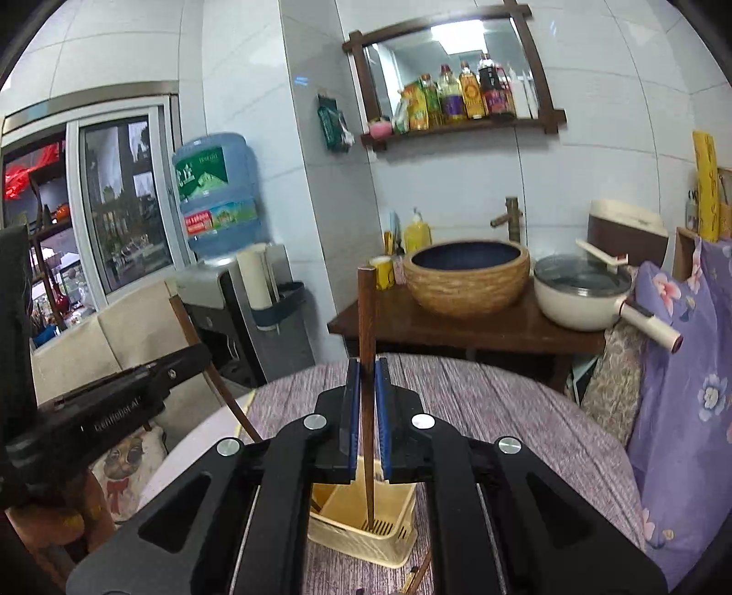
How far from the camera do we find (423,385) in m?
0.519

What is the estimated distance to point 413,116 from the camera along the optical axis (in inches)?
32.60

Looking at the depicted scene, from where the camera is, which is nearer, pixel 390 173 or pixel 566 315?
pixel 566 315

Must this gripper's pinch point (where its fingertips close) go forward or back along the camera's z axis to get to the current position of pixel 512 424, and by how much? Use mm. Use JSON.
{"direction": "forward", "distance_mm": 244}

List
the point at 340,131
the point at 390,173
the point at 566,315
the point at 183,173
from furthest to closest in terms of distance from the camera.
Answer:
the point at 390,173 → the point at 340,131 → the point at 183,173 → the point at 566,315

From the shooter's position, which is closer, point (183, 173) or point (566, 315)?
point (566, 315)

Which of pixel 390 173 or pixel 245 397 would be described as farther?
pixel 390 173

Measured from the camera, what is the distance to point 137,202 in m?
0.747

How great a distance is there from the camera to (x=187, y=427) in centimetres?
85.1

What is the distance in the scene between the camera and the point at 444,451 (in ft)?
0.220

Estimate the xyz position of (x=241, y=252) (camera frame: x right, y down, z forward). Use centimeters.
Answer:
(-34.0, -11.6, 70.4)

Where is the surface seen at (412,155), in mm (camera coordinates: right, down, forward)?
(174, -535, 973)

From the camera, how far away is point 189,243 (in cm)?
78.0

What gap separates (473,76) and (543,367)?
923 mm

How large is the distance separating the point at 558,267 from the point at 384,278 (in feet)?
2.027

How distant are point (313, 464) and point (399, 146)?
1.117 meters

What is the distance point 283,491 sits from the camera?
0.054 metres

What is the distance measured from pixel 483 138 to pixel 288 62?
2.315 feet

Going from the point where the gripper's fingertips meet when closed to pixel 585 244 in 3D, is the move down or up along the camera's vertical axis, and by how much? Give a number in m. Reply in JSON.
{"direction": "up", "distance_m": 0.163}

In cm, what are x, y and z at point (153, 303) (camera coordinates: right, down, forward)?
(-75.5, 2.9, 78.5)

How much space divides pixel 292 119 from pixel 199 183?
1.097ft

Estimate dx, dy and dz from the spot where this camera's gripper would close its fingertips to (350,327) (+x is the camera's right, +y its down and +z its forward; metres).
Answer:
(-0.050, 0.057, 0.695)

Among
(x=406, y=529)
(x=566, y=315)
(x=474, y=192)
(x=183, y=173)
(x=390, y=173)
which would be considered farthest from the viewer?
(x=390, y=173)

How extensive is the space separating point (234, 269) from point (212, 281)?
0.239 feet

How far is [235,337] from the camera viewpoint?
2.537 feet

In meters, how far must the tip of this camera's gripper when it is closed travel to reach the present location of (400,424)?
0.047

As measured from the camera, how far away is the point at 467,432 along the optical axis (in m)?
0.386
